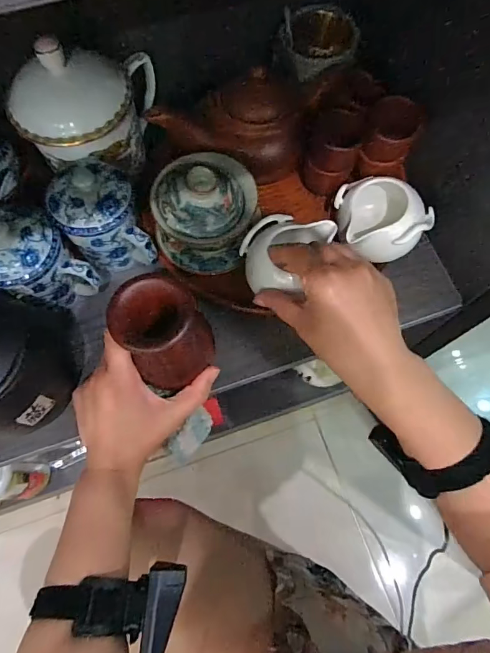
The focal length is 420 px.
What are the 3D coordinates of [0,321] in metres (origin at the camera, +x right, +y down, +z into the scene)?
(-0.207, -0.004, 0.358)

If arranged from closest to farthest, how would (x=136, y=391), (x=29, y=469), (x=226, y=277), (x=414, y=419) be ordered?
(x=414, y=419)
(x=136, y=391)
(x=226, y=277)
(x=29, y=469)

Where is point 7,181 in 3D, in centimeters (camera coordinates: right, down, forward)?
(-24.1, -14.7, 42.8)

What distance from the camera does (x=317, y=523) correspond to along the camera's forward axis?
32.19 inches

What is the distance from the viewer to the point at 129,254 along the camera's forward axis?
45.6 centimetres

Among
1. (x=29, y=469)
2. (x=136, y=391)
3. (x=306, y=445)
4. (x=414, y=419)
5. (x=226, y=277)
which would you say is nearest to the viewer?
(x=414, y=419)

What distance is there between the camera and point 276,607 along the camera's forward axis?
0.441 metres

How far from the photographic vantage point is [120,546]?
35.1 centimetres

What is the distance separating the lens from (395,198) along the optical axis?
0.459 meters

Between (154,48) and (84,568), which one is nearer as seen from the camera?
(84,568)

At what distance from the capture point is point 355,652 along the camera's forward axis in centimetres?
44.3

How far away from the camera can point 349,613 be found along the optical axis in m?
0.477

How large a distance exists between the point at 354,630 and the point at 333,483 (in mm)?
379

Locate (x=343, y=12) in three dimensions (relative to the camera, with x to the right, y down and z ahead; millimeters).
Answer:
(102, -324, 436)

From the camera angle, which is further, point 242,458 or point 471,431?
point 242,458

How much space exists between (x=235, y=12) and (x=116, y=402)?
0.413 meters

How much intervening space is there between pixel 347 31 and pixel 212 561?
581 millimetres

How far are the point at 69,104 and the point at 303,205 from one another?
254mm

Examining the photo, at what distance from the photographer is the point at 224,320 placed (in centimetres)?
43.8

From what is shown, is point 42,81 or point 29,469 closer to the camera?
point 42,81

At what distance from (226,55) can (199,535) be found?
0.535 m

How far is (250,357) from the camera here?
0.438 meters

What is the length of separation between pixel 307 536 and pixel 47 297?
26.10 inches
